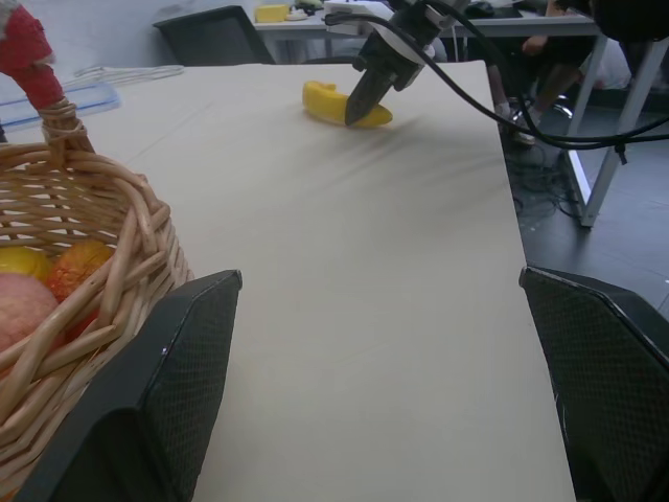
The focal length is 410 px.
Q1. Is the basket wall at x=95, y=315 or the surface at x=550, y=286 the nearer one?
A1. The surface at x=550, y=286

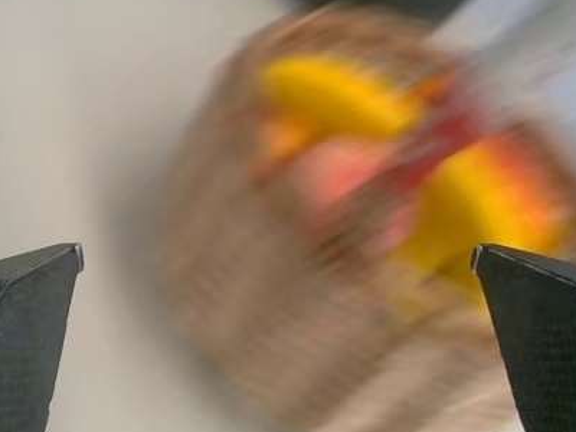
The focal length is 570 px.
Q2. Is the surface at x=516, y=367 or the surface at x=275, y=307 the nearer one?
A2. The surface at x=516, y=367

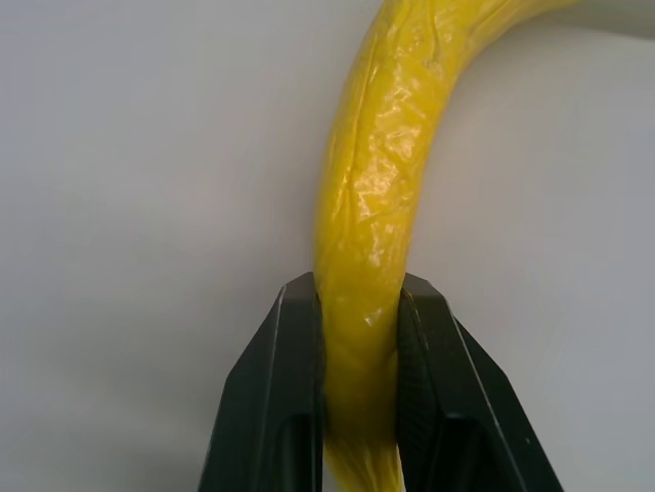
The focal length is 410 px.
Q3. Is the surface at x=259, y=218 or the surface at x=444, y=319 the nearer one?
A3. The surface at x=444, y=319

